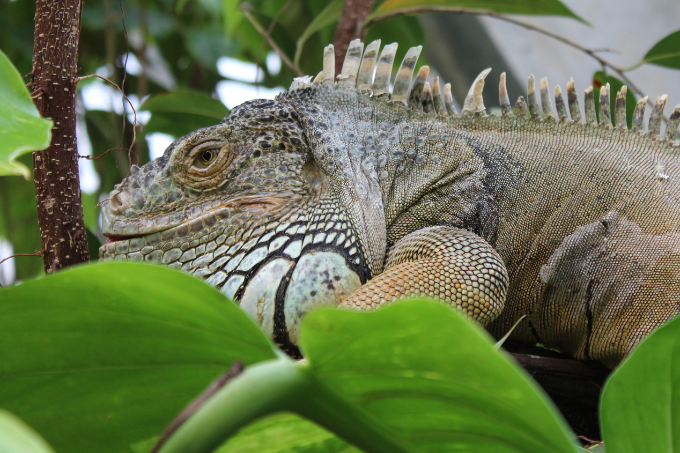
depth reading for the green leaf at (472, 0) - 358mm
